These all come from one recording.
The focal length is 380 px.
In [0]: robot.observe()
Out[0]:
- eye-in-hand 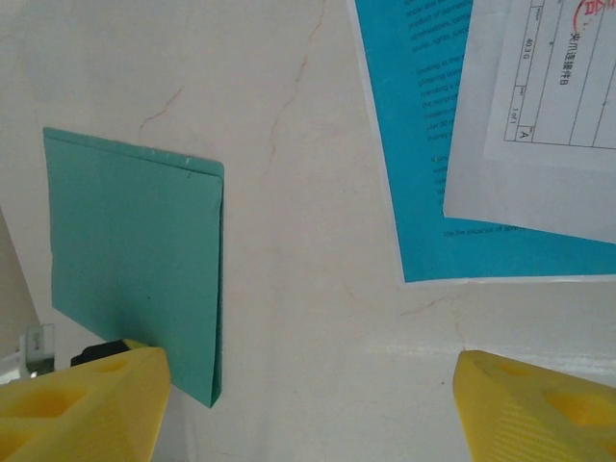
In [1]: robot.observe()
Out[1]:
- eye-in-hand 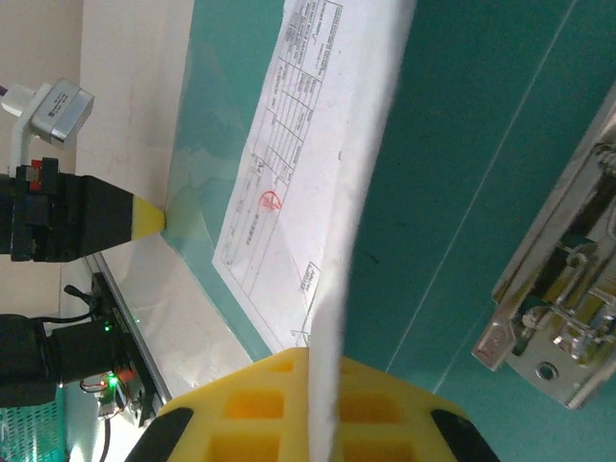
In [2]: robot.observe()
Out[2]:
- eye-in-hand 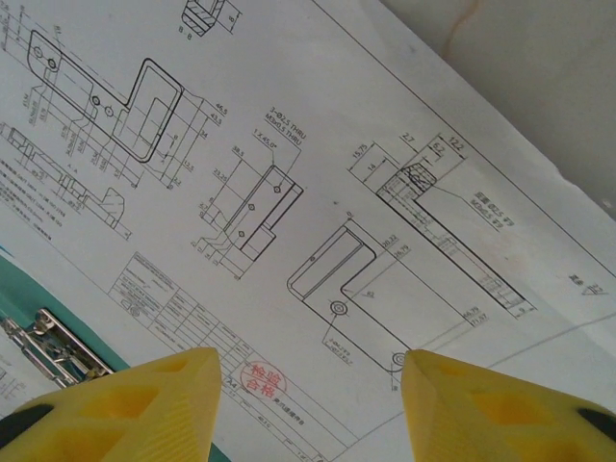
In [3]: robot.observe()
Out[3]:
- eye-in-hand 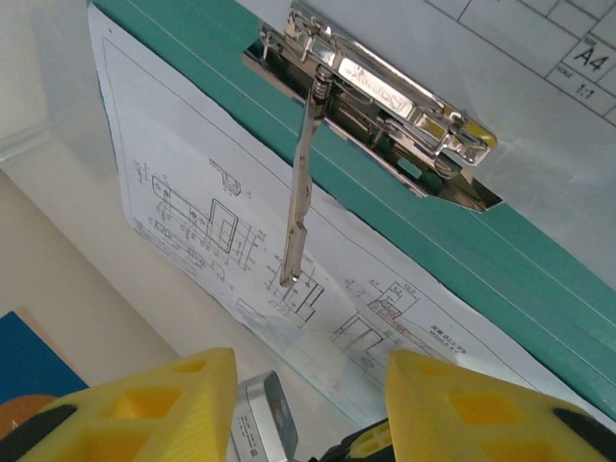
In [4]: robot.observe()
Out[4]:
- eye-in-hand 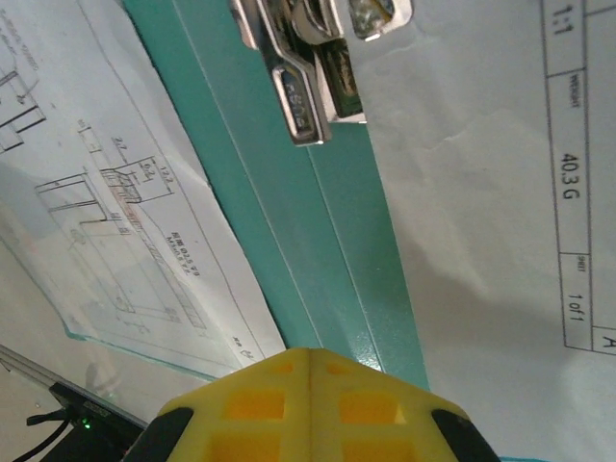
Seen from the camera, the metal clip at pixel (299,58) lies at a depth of 6.8 centimeters.
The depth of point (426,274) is 8.9 centimeters.
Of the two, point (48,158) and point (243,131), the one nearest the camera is point (243,131).
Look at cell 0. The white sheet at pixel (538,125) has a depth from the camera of 18.8 centimeters.
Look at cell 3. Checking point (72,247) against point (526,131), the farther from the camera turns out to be point (72,247).
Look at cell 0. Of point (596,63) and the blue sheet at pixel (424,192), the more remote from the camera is the blue sheet at pixel (424,192).
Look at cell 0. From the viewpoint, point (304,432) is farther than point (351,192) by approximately 8.3 centimeters.
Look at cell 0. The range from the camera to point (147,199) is 38.1 centimeters.
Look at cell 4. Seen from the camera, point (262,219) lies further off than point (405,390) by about 3.8 centimeters.
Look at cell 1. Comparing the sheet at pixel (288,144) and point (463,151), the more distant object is the sheet at pixel (288,144).
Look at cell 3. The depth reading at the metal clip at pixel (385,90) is 11.2 centimeters.
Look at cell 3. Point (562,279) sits 11.7 centimeters from the camera.
